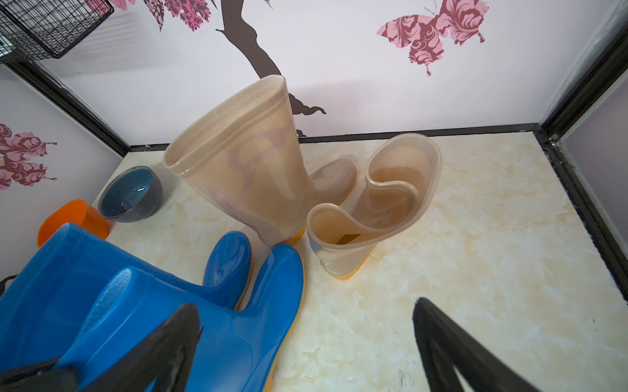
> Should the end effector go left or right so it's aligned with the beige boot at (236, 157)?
left
